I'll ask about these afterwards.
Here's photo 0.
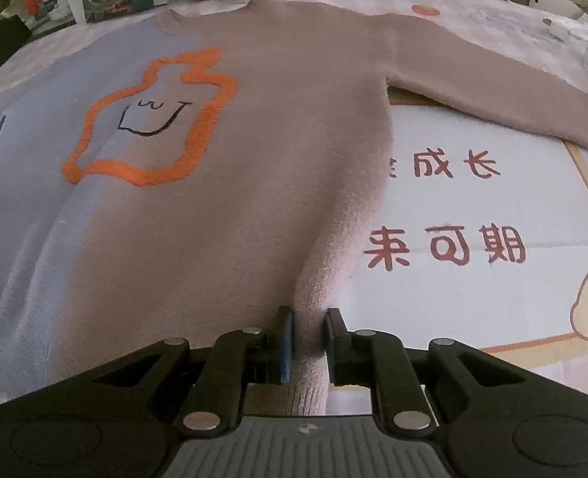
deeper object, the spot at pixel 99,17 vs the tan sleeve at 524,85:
the spot at pixel 99,17
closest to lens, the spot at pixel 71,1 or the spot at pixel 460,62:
the spot at pixel 460,62
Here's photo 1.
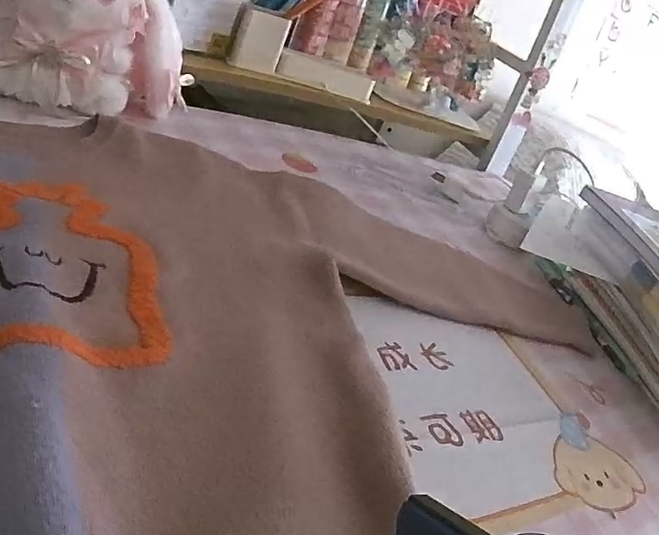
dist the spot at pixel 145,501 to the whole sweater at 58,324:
104 millimeters
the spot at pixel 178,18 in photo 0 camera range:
369 millimeters
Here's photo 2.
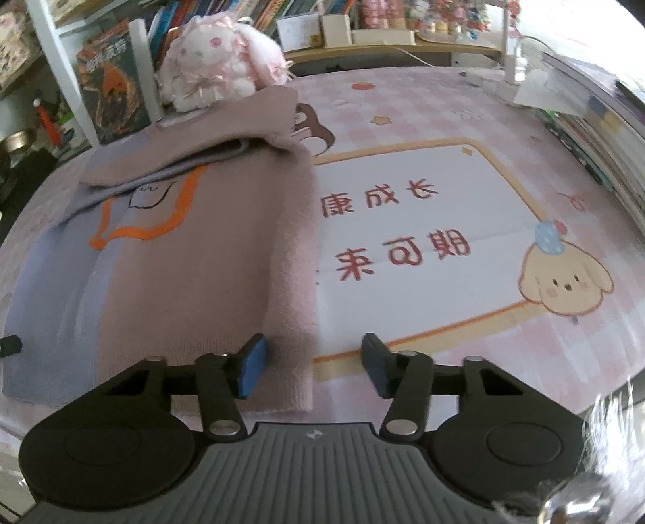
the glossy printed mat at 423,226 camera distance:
213 millimeters
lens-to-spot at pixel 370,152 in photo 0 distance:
212 millimeters
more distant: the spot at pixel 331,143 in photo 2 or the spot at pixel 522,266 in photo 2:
the spot at pixel 331,143 in photo 2
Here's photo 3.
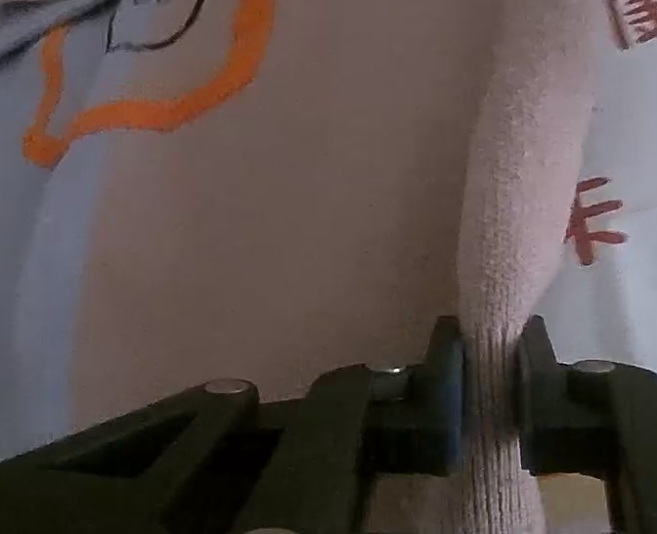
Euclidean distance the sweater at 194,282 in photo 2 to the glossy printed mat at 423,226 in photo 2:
173 millimeters
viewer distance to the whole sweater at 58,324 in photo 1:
291 millimeters
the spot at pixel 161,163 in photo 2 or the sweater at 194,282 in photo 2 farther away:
the spot at pixel 161,163 in photo 2
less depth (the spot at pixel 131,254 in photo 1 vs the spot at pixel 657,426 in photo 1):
the spot at pixel 131,254 in photo 1
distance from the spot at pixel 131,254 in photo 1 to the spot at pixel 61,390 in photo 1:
133 millimeters
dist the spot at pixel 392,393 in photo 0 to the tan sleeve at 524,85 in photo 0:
326 millimeters
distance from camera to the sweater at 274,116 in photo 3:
237 millimeters
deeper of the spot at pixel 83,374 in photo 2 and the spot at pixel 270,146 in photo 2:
the spot at pixel 270,146 in photo 2
